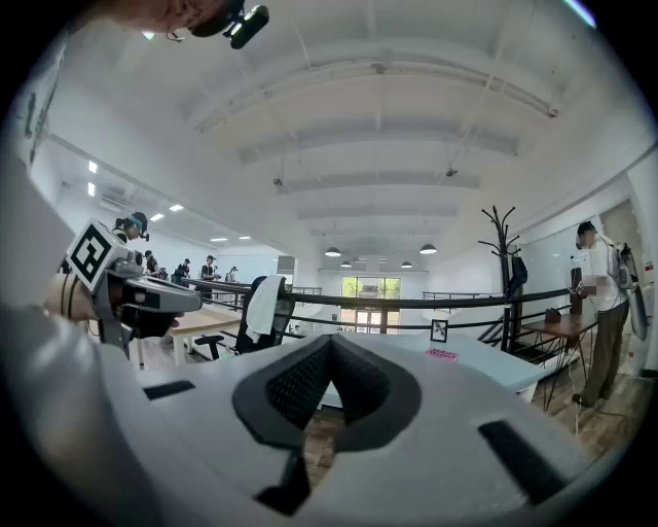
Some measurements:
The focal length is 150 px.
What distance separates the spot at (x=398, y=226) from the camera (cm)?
Approx. 541 centimetres.
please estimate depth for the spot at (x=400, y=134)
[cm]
Approx. 210 centimetres.
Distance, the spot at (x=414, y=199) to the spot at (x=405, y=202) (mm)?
Approx. 293 millimetres.
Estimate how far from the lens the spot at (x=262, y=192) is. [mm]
Approx. 3792 millimetres.
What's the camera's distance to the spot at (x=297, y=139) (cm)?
Approx. 243 centimetres.
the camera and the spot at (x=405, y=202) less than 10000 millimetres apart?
Yes.
